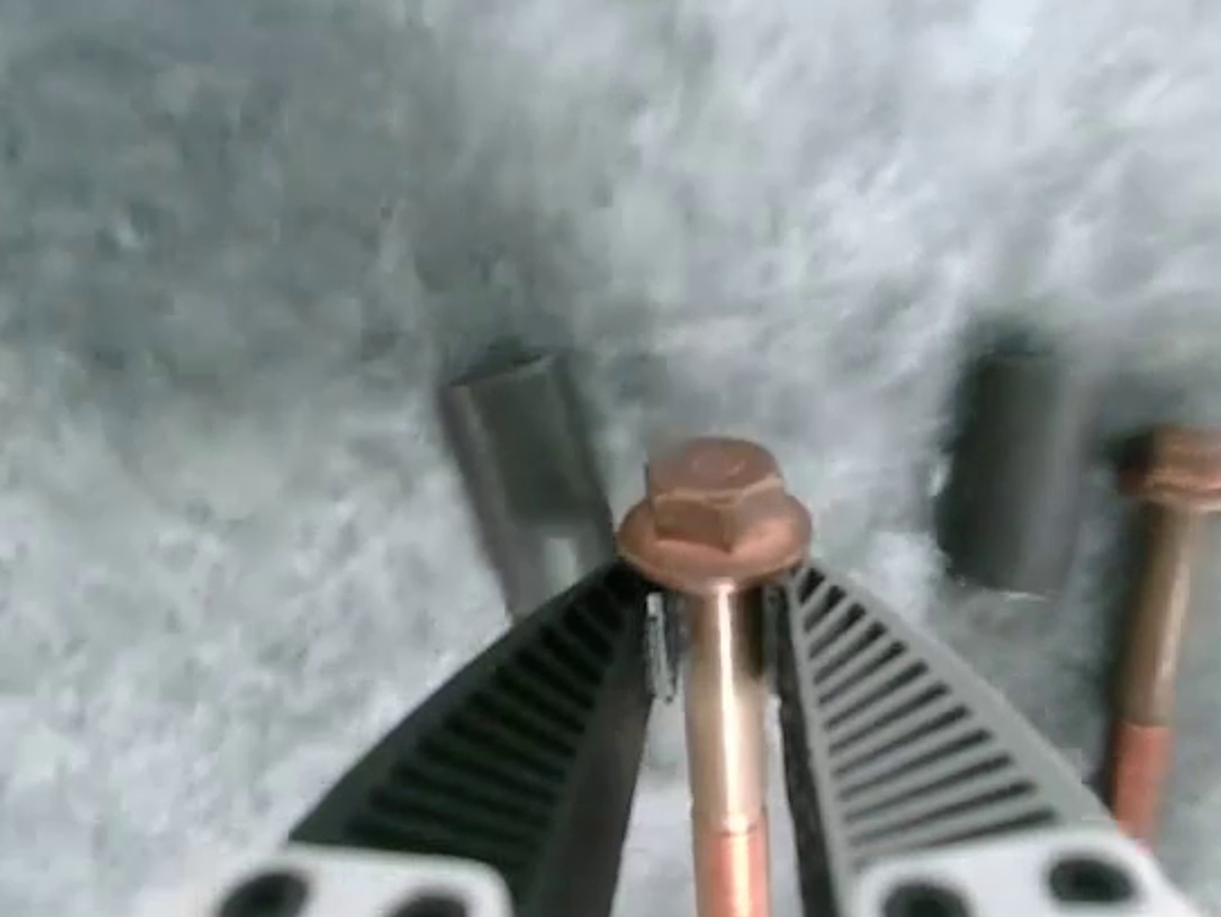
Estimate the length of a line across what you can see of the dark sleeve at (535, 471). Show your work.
True size ≈ 1.9 cm
Edge pixels: (468, 495), (596, 451)
Apparent size = √((596 - 468)² + (495 - 451)²) = 135 px
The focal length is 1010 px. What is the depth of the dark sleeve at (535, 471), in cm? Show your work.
Distance from the camera = focal length · true size / apparent size = 1010 · 1.9 / 135 = 14.2 cm
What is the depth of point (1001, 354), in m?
0.159
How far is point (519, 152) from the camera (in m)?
0.141
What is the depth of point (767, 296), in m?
0.150
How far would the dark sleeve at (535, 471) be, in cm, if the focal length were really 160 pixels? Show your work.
Distance from the camera = focal length · true size / apparent size = 160 · 1.9 / 135 = 2.3 cm
